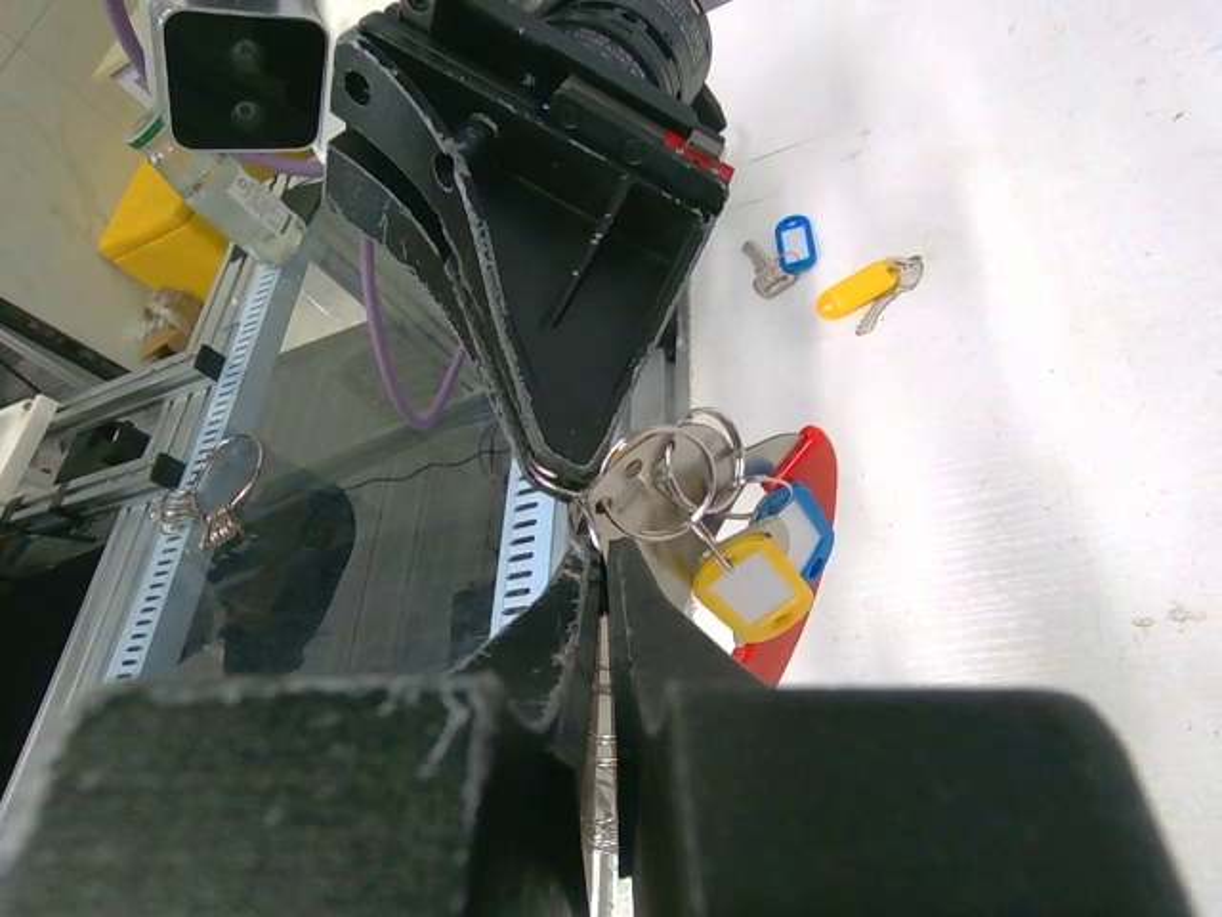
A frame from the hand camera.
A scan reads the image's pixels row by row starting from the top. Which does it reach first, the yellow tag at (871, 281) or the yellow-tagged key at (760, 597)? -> the yellow tag
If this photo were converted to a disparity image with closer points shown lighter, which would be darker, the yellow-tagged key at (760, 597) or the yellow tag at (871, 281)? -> the yellow tag
